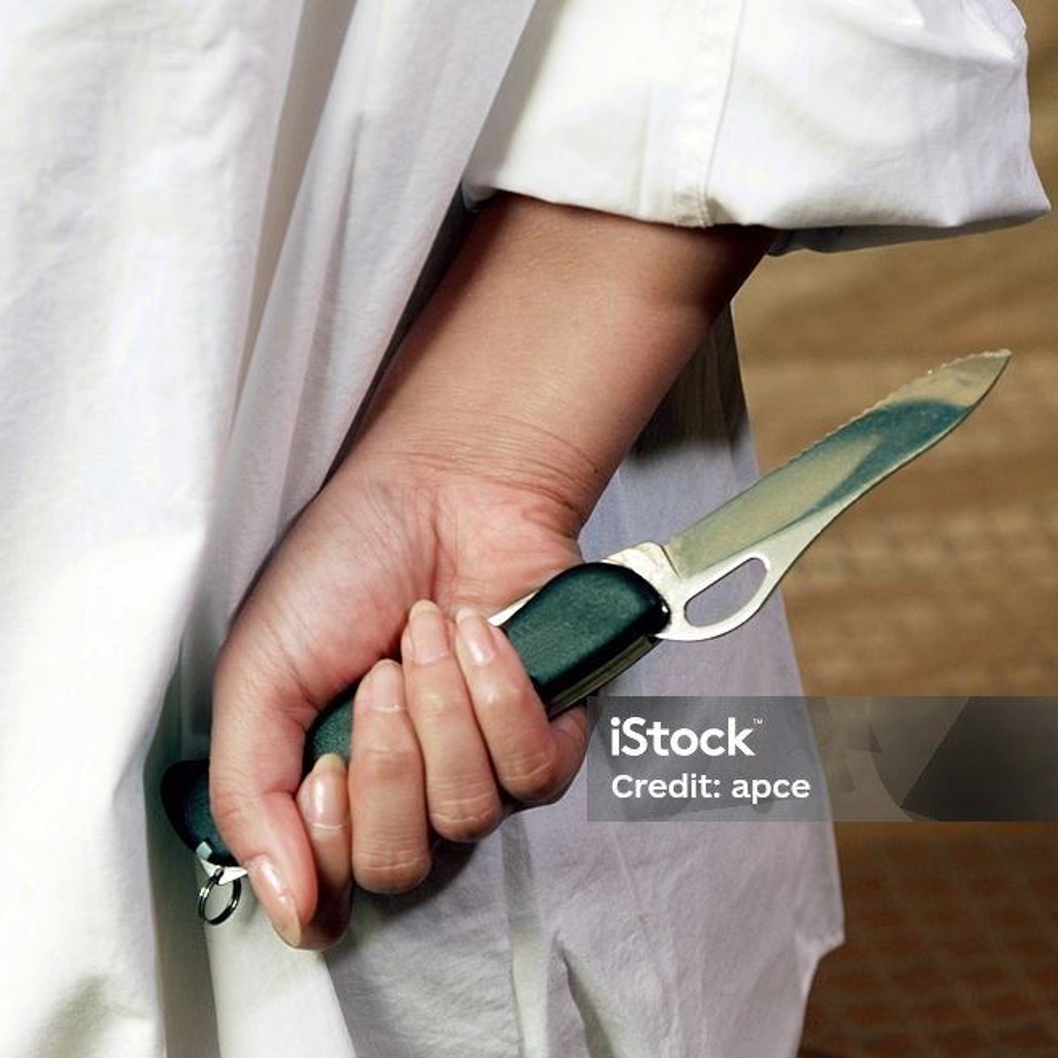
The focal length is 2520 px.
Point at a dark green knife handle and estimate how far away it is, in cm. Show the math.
Position in the image: (544, 642)
Opposite edges: (168, 814), (656, 597)
Size in the image = sqrt((656 - 168)^2 + (814 - 597)^2) = 534 px
True size ≈ 11.0 cm
Distance = focal length * true size / size in the image = 2520 * 11.0 / 534 = 51.9 cm
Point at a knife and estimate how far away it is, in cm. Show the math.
Position in the image: (655, 582)
Opposite edges: (188, 846), (1004, 364)
Size in the image = sqrt((1004 - 188)^2 + (846 - 364)^2) = 948 px
True size ≈ 19.6 cm
Distance = focal length * true size / size in the image = 2520 * 19.6 / 948 = 52.1 cm
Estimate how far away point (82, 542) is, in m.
0.50
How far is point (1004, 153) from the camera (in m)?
0.56
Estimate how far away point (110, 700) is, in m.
0.50
